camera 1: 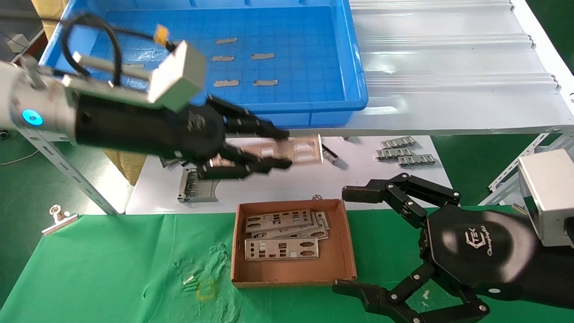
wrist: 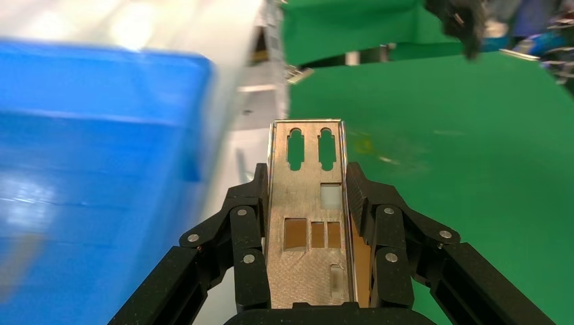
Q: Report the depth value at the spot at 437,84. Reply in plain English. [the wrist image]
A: Roughly 27.8 inches.
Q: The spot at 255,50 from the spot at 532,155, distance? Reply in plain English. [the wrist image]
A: Just about 22.0 inches.
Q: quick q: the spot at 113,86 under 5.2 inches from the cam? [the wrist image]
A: No
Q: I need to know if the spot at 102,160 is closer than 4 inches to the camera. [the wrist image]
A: No
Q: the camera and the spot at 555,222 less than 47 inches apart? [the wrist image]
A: Yes
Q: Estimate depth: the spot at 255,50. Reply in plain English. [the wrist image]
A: Estimated at 14.0 inches.
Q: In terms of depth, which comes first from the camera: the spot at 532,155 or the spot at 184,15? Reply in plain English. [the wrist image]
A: That's the spot at 184,15.
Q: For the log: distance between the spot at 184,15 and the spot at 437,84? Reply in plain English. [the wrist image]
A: Somewhere around 23.0 inches.
